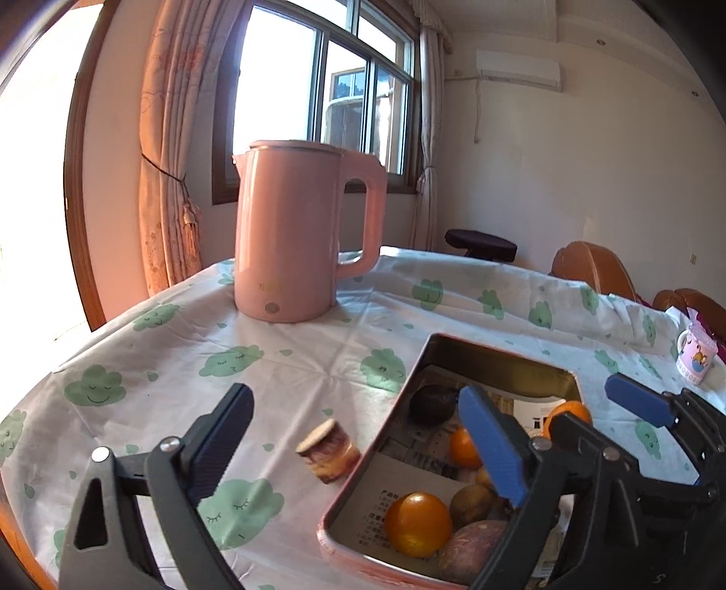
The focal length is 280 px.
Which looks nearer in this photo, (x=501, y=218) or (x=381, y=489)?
(x=381, y=489)

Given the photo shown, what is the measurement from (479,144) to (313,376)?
2.61 meters

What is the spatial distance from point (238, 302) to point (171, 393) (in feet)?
0.53

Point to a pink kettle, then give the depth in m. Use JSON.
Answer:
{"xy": [291, 232], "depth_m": 0.298}

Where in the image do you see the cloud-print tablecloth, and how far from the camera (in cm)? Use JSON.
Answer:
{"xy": [150, 363], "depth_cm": 21.8}

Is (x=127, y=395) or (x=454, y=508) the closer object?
(x=454, y=508)

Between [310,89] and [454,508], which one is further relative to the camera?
[310,89]

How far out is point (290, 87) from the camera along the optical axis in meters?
1.02

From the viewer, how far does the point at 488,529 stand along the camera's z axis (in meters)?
0.09

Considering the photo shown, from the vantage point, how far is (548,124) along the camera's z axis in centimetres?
154.6

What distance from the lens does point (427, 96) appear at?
170.8 cm

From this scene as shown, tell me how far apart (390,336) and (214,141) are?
955 mm

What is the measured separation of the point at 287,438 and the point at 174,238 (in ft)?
2.52

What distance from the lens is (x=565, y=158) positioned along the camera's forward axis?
1.59 metres

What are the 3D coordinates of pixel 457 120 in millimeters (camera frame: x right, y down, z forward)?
(944, -1752, 1997)

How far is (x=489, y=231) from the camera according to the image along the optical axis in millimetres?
2236

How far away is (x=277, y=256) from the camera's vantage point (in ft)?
1.00

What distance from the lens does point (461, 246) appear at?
1951 mm

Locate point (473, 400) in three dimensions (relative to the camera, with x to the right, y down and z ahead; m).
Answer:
(0.045, 0.034, 0.095)
